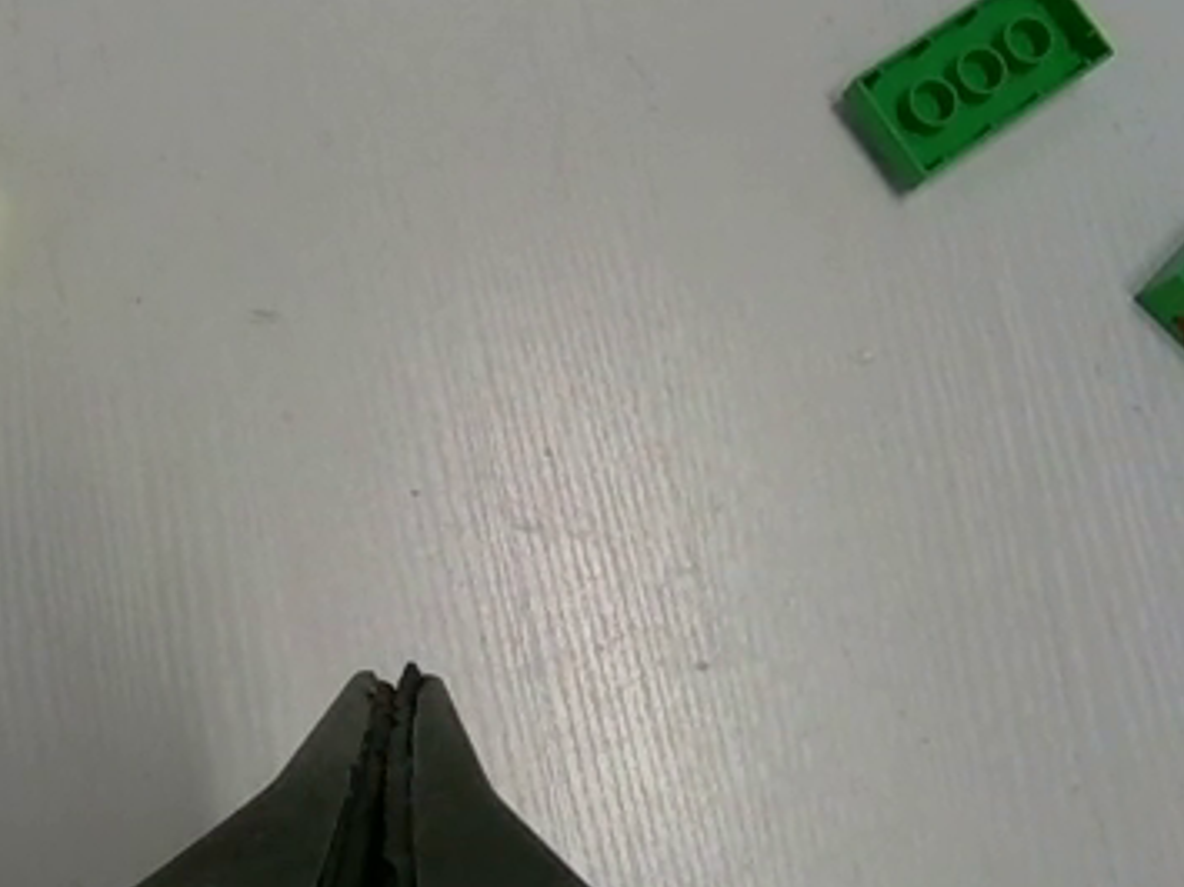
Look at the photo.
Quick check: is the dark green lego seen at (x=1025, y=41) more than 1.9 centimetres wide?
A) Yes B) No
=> A)
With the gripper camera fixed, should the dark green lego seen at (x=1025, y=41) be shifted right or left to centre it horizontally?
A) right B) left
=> B)
